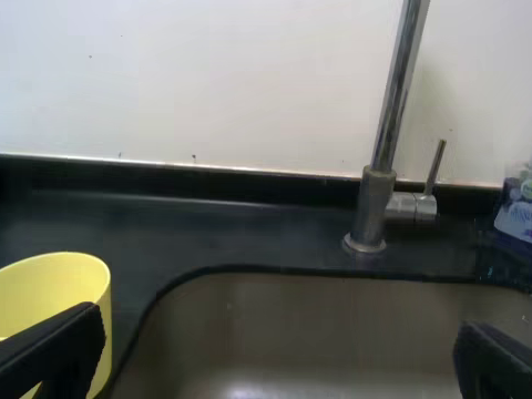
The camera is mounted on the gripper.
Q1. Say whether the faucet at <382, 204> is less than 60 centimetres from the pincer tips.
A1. yes

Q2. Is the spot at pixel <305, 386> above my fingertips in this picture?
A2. no

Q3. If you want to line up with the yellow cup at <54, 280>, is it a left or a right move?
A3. left

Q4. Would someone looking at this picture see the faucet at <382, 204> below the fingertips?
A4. no

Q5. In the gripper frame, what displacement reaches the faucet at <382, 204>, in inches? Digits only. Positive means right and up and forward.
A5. [4.3, -4.5, 11.1]

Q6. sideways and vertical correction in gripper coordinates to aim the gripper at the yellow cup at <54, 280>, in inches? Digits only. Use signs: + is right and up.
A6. [-6.1, -3.4]

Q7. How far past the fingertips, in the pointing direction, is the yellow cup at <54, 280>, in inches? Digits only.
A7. 4.7

